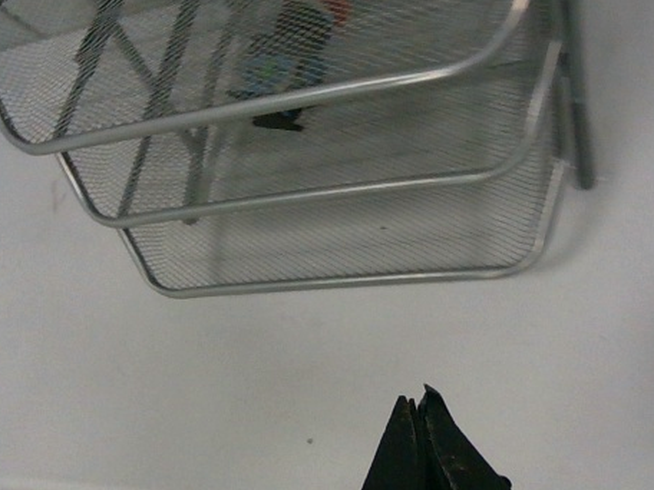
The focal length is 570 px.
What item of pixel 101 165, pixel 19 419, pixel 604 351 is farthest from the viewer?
pixel 19 419

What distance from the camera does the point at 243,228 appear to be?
0.414 meters

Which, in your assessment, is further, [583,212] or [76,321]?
[76,321]

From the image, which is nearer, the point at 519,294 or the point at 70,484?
the point at 519,294

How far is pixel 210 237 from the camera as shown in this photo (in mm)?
422

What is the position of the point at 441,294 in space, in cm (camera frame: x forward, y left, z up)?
(33.1, -6.7, -2.9)

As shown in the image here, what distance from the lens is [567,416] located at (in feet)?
0.902

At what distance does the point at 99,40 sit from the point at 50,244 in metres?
0.224

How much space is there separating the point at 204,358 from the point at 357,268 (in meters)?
0.117

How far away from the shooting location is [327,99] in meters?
0.221

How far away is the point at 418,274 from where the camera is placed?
0.337 meters

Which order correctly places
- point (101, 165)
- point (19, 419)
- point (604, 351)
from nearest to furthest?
point (604, 351) → point (101, 165) → point (19, 419)

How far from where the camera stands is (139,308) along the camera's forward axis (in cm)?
41.7

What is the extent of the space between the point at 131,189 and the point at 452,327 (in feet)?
0.671

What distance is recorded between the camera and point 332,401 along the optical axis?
32.6 cm

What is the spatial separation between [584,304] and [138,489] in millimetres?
286

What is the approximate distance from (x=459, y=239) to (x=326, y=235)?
0.294ft

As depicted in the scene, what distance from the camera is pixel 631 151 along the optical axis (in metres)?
0.330

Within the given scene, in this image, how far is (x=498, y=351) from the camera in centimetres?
30.3

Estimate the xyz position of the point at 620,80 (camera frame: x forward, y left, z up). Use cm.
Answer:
(35.4, -18.3, 10.2)

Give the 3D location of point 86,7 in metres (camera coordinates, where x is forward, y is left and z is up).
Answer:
(0.344, 0.140, 0.138)

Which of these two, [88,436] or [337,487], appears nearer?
[337,487]

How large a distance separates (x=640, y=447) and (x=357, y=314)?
16.5 centimetres
